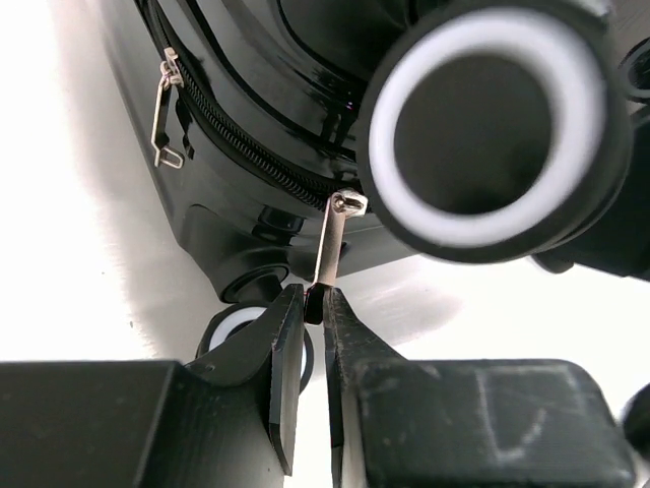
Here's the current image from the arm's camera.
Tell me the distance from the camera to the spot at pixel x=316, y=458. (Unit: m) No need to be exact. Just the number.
0.21
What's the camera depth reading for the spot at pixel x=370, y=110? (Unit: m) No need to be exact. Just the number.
0.10
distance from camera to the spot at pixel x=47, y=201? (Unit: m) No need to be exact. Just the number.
0.22
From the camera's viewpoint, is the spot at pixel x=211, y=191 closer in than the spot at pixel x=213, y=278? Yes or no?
Yes
